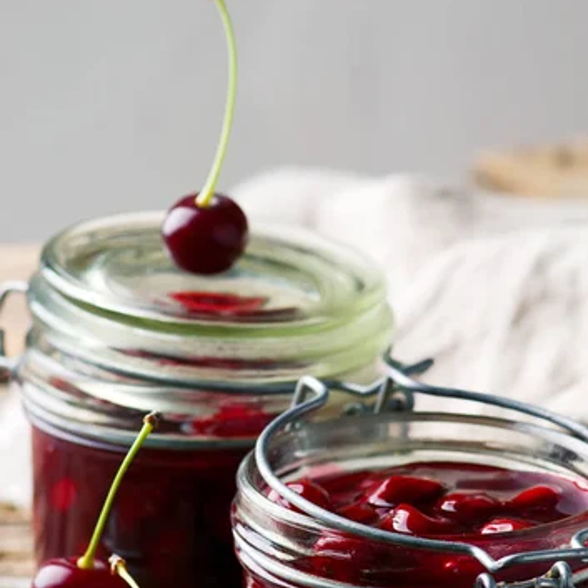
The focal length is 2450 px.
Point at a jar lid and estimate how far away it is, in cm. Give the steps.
Position in the image: (217, 310)
Opposite edges: (30, 287), (390, 320)
Apparent size = √((390 − 30)² + (320 − 287)²) = 362 px
Physical size ≈ 9.1 cm
Distance from the camera = focal length × physical size / apparent size = 2450 × 9.1 / 362 = 61.6 cm
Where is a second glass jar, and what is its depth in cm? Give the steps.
Position in the image: (190, 382)
Opposite edges: (117, 552), (257, 229)
Apparent size = √((257 − 117)² + (552 − 229)²) = 352 px
Physical size ≈ 8.8 cm
Distance from the camera = focal length × physical size / apparent size = 2450 × 8.8 / 352 = 61.2 cm
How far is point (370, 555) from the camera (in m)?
0.512
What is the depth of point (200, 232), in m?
0.609
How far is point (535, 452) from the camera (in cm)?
58.6
